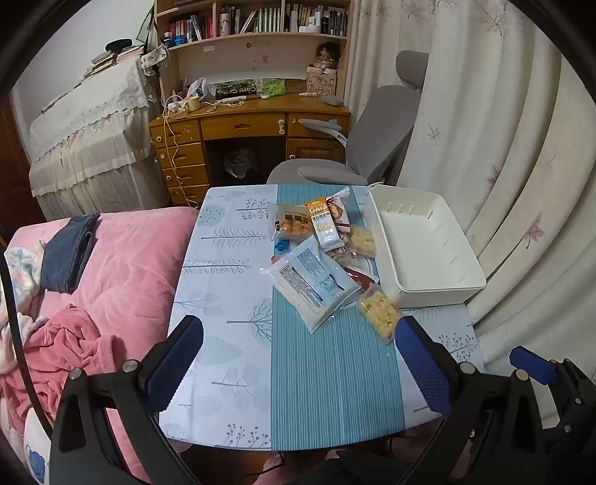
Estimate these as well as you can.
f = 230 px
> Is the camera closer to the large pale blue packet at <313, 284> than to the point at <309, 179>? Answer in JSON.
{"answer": true}
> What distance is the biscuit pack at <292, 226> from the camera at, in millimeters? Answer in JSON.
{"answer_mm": 485}
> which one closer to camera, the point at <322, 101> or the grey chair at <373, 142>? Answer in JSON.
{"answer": "grey chair at <373, 142>"}
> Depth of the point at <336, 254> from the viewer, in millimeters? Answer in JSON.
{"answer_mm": 467}
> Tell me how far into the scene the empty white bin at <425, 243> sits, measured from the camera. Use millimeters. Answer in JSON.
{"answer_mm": 550}
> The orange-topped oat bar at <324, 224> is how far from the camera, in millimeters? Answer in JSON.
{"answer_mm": 485}
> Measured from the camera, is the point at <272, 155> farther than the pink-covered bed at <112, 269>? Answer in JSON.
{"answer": true}
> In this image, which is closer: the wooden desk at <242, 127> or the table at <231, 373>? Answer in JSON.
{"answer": "table"}
